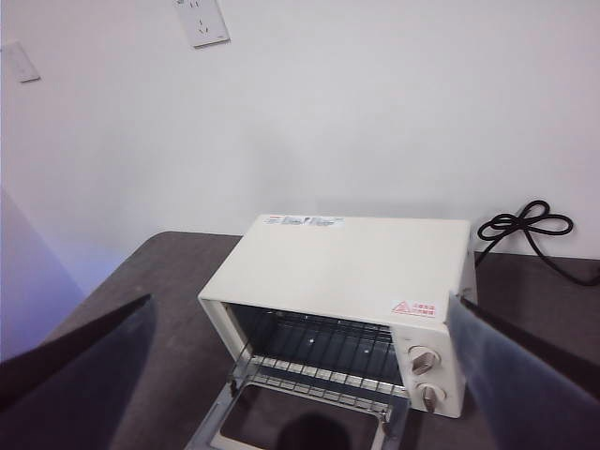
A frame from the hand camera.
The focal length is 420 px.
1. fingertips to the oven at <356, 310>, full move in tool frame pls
6.0 centimetres right, then 21.7 centimetres down, then 34.2 centimetres forward
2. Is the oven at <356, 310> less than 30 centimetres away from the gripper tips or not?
no
